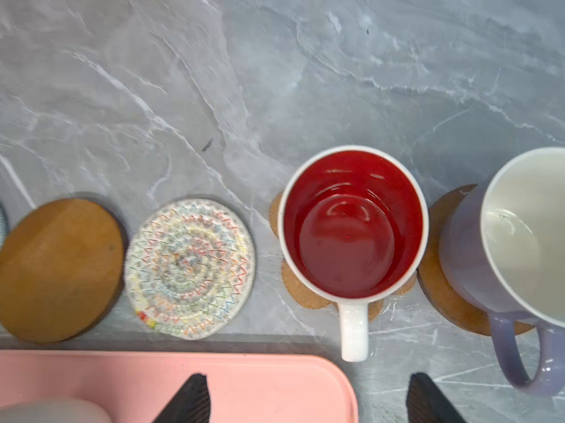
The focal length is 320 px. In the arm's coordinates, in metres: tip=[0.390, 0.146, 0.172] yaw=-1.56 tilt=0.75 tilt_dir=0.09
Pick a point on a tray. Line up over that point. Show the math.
Tray: pixel (284, 418)
Where the gripper would land: (325, 338)
Gap right in the image: about -0.030 m
Gap up in the image: about -0.051 m
Image right, in the arm's axes = (cos(yaw), sin(yaw)) = (cos(-1.56), sin(-1.56)) = (0.011, -1.000)
Image up, in the arm's axes = (-sin(yaw), cos(yaw)) = (1.000, 0.011)
Move = gap right * image right + gap up * image up = -0.030 * (0.011, -1.000) + (-0.051) * (1.000, 0.011) = (-0.051, 0.029) m
Target = tip + move = (0.390, 0.146) + (-0.051, 0.029) = (0.339, 0.175) m
Distance to move = sqrt((-0.051)^2 + 0.029^2) = 0.059 m
Lined up already (within 0.02 m)? 0.059 >= 0.02, so no
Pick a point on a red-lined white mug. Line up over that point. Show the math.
Red-lined white mug: pixel (354, 212)
Where the gripper would land: (325, 338)
Gap right in the image: about 0.025 m
Gap up in the image: about 0.089 m
Image right, in the arm's axes = (cos(yaw), sin(yaw)) = (cos(-1.56), sin(-1.56)) = (0.011, -1.000)
Image up, in the arm's axes = (-sin(yaw), cos(yaw)) = (1.000, 0.011)
Move = gap right * image right + gap up * image up = 0.025 * (0.011, -1.000) + 0.089 * (1.000, 0.011) = (0.089, -0.024) m
Target = tip + move = (0.390, 0.146) + (0.089, -0.024) = (0.479, 0.122) m
Distance to move = sqrt(0.089^2 + (-0.024)^2) = 0.092 m
Lined up already (within 0.02 m)? 0.092 >= 0.02, so no
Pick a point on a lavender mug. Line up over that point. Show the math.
Lavender mug: pixel (550, 238)
Where the gripper would land: (325, 338)
Gap right in the image: about 0.161 m
Gap up in the image: about 0.064 m
Image right, in the arm's axes = (cos(yaw), sin(yaw)) = (cos(-1.56), sin(-1.56)) = (0.011, -1.000)
Image up, in the arm's axes = (-sin(yaw), cos(yaw)) = (1.000, 0.011)
Move = gap right * image right + gap up * image up = 0.161 * (0.011, -1.000) + 0.064 * (1.000, 0.011) = (0.066, -0.160) m
Target = tip + move = (0.390, 0.146) + (0.066, -0.160) = (0.456, -0.014) m
Distance to move = sqrt(0.066^2 + (-0.160)^2) = 0.173 m
Lined up already (within 0.02 m)? 0.173 >= 0.02, so no
